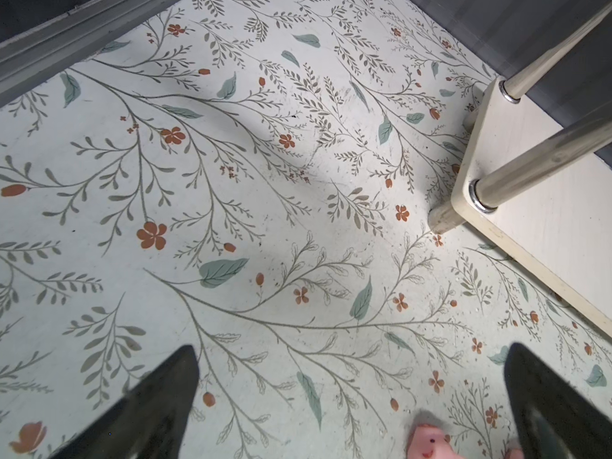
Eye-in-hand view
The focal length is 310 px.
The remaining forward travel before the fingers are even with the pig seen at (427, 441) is 53 mm.
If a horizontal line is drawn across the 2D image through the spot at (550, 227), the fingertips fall below it.
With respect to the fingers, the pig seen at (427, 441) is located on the right.
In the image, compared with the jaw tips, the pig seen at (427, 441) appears lower.
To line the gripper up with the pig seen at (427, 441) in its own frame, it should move 54 mm right and 152 mm down.
